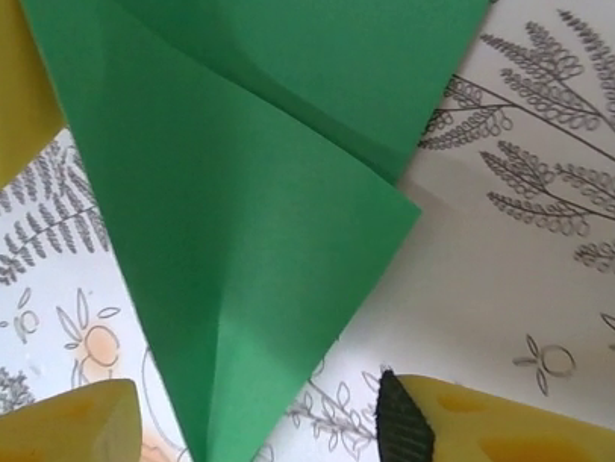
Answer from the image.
1. What distance along the pointing axis separates the jaws from the paper at pixel (237, 270)? No need to be exact. Say it as you would aloud.
Four centimetres.
